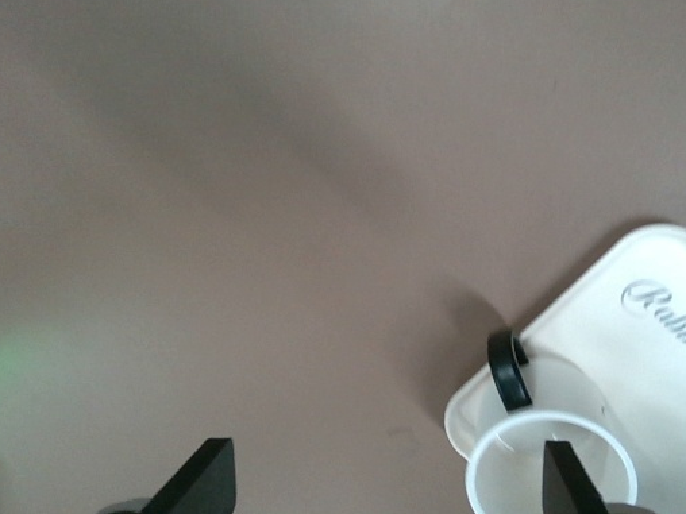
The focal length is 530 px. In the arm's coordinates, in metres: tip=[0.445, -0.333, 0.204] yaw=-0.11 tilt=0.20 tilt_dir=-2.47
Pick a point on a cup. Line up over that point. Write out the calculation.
Cup: pixel (547, 401)
Going straight down, the gripper lands at: (450, 291)
Offset right in the image ≈ 0.061 m
Offset up in the image ≈ -0.045 m
Image right, in the arm's axes = (cos(yaw), sin(yaw)) = (cos(-0.11), sin(-0.11)) = (0.994, -0.110)
Image up, in the arm's axes = (-sin(yaw), cos(yaw)) = (0.110, 0.994)
Move = offset right × image right + offset up × image up = 0.061 × (0.994, -0.110) + (-0.045) × (0.110, 0.994) = (0.056, -0.051) m
New position = tip + move = (0.445, -0.333) + (0.056, -0.051) = (0.501, -0.384) m
Length of the move = √(0.056² + (-0.051)²) = 0.076 m
Lined up before the move (within 0.02 m)? 0.076 ≥ 0.02, so no
